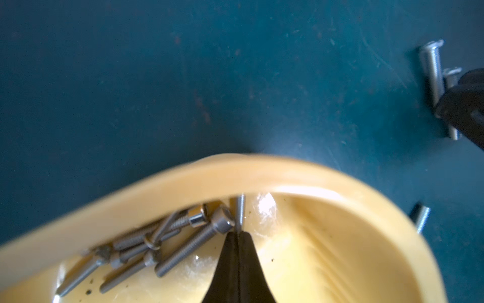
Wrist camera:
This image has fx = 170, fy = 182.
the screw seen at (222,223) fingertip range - 2 cm
